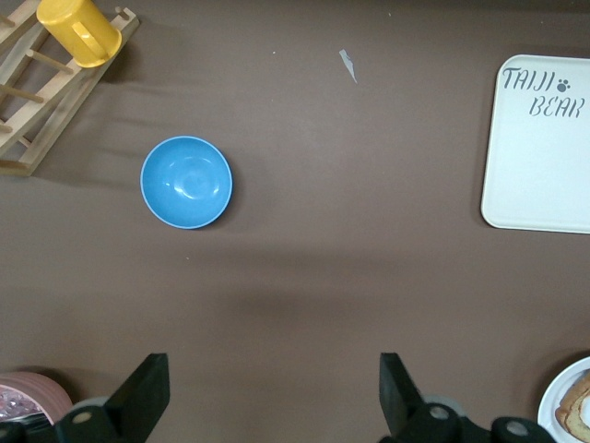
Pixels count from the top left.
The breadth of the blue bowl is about 0.132 meters.
